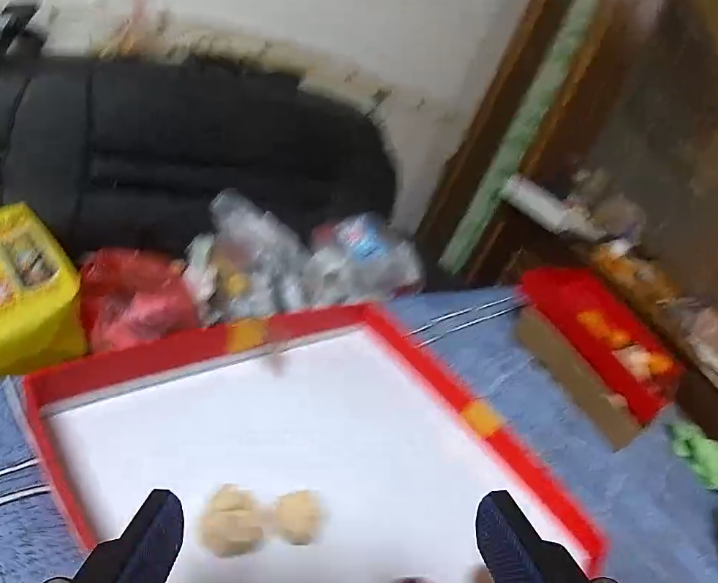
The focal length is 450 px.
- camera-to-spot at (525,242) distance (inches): 48.2
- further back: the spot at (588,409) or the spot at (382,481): spot at (588,409)
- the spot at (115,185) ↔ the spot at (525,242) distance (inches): 41.6
